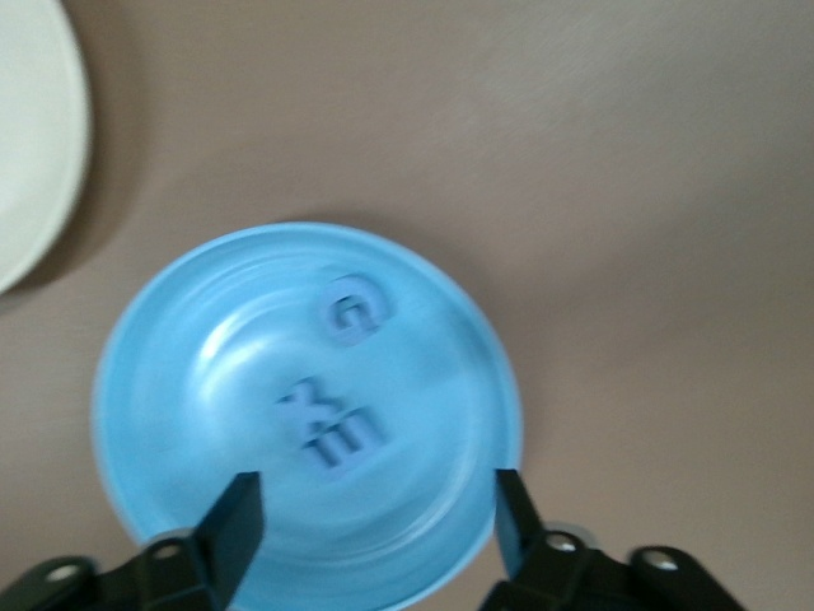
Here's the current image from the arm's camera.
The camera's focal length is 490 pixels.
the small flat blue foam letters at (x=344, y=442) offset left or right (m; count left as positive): 0.021
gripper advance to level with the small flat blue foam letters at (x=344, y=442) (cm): 8.1
